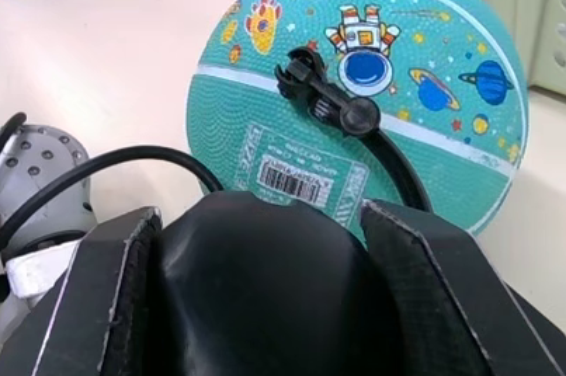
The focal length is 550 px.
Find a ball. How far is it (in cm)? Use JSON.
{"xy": [405, 38], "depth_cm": 22.2}
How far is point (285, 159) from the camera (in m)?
0.237
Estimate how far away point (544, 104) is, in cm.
46.6
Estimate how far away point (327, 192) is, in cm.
23.3
